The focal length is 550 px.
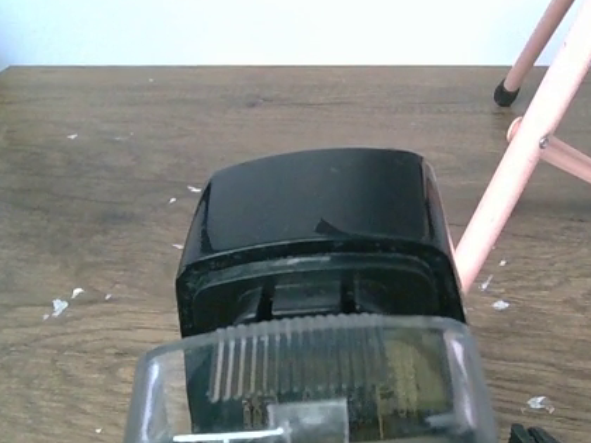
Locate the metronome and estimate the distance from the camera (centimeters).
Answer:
[308,229], 7.8 centimeters

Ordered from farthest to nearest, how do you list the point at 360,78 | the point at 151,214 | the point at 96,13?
the point at 96,13, the point at 360,78, the point at 151,214

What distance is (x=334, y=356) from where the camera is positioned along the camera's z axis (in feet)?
0.22

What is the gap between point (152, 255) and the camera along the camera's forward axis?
1.311ft

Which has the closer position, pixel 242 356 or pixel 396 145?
pixel 242 356

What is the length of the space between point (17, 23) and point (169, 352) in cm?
77.1

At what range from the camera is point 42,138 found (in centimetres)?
57.6

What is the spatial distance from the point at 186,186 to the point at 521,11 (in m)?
0.35

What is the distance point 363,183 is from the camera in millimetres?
85

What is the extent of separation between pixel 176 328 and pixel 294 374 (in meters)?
0.29

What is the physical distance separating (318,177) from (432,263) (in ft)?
0.07

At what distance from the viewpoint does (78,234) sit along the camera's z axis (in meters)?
0.43

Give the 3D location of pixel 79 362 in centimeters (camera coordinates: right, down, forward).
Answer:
(-12.8, 8.4, 33.0)

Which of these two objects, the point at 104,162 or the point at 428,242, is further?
the point at 104,162

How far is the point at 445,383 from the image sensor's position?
2.57 inches

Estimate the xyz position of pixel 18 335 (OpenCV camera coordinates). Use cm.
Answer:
(-17.5, 7.3, 35.7)

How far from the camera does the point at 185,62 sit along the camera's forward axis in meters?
0.68

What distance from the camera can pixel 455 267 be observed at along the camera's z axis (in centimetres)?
8.0
